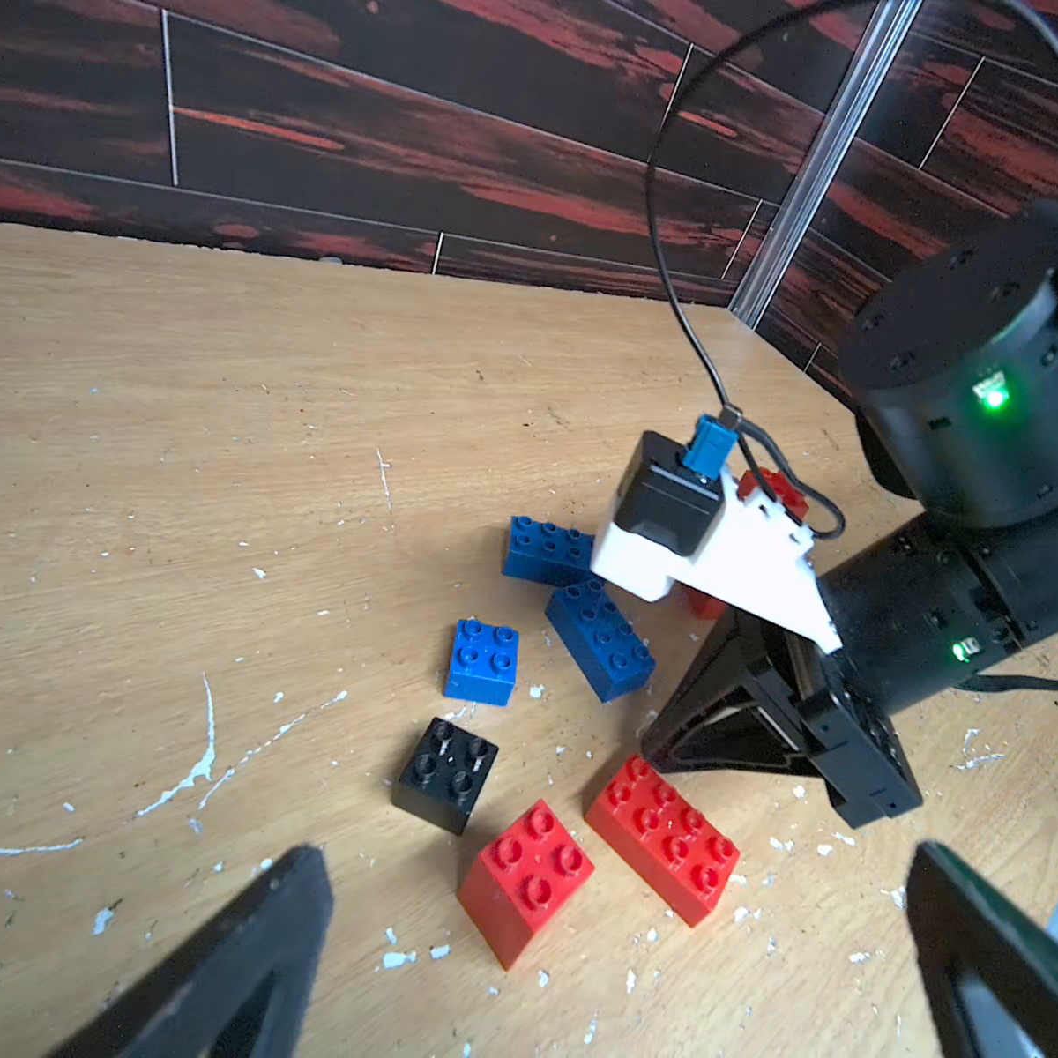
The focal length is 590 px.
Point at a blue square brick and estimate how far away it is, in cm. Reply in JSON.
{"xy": [483, 659], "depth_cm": 28.9}
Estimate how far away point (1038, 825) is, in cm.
38.0
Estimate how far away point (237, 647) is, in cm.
26.6
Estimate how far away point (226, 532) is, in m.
0.305
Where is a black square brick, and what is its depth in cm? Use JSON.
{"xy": [448, 770], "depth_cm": 24.5}
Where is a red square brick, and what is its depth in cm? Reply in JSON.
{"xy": [529, 865], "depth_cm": 21.2}
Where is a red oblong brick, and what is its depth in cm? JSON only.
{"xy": [661, 838], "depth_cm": 25.6}
